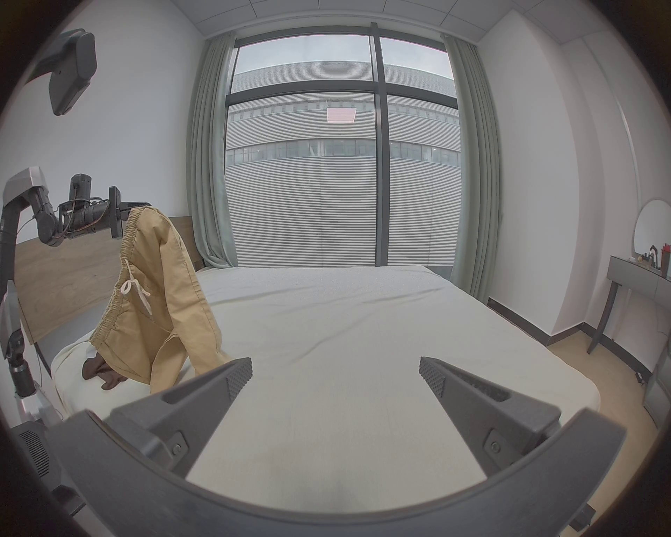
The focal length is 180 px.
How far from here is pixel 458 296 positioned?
86.1 centimetres

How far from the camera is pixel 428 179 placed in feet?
4.44

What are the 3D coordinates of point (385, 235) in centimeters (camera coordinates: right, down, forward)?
(41.4, -27.2, 145.4)

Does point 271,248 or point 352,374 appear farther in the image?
point 271,248

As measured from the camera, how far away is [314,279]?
1.16m

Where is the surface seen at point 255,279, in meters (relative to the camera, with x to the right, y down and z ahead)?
(-0.536, 0.072, 1.160)

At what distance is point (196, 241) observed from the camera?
1.28m

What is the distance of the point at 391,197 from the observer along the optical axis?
4.575 ft

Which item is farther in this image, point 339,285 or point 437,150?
point 437,150

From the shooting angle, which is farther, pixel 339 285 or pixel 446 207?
pixel 446 207

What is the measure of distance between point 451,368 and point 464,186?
1738mm

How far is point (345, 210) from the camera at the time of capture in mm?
1520

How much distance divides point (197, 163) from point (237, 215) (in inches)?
22.41

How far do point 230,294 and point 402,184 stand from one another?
4.869 ft

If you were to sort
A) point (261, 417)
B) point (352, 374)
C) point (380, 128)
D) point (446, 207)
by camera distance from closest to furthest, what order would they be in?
1. point (261, 417)
2. point (352, 374)
3. point (380, 128)
4. point (446, 207)

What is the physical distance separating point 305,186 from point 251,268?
0.82m

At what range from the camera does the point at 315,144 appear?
135.0 cm

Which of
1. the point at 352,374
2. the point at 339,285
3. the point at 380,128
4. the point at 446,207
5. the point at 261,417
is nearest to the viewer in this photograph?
the point at 261,417

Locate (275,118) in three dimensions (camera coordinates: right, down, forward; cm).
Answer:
(-53.0, -131.6, 126.1)

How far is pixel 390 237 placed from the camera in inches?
57.88

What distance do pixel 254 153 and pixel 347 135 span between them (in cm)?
82.4

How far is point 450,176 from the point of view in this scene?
1.34m

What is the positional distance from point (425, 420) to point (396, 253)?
1341mm
